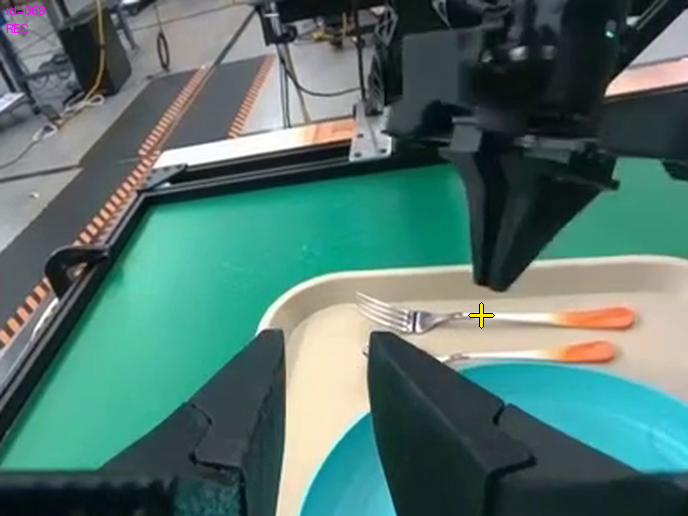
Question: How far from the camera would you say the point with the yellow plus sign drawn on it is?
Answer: about 493 mm

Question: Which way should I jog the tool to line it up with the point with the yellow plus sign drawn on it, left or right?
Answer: right

